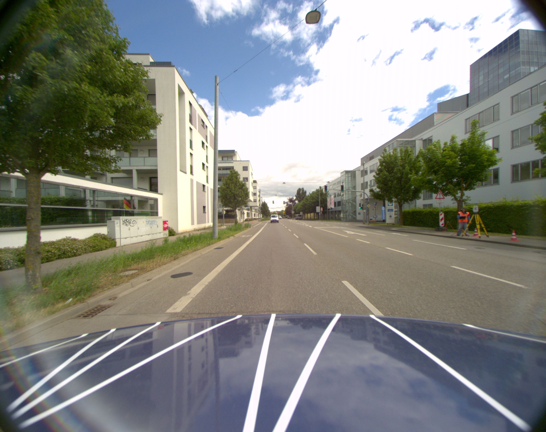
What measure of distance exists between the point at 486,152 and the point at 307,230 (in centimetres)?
1497

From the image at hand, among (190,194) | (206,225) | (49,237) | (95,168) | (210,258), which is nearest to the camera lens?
(95,168)

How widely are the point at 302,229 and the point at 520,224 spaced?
1564cm

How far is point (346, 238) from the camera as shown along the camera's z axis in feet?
40.3

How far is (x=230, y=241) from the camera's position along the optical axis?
537 inches

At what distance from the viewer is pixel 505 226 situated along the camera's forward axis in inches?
537

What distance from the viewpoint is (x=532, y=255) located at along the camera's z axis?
288 inches

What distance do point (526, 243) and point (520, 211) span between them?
17.3 ft

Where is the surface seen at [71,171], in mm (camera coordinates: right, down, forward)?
(-4464, -1023, 4233)

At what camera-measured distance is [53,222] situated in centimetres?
1048

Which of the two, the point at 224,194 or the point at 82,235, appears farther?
the point at 224,194

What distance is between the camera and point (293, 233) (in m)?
16.8

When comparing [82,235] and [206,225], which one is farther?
[206,225]

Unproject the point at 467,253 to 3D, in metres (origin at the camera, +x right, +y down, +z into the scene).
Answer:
(7.85, 1.41, 7.77)

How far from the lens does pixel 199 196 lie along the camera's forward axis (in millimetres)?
23544

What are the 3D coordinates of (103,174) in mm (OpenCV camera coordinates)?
(-4162, -1067, 4674)

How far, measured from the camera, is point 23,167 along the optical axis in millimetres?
3598

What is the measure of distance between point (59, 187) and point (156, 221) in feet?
50.9

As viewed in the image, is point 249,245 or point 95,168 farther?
point 249,245

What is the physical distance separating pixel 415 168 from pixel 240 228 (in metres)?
20.5

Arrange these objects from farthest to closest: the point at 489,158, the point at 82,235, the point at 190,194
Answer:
1. the point at 190,194
2. the point at 489,158
3. the point at 82,235

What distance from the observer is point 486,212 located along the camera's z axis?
50.1ft

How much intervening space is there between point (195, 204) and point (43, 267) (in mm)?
15860
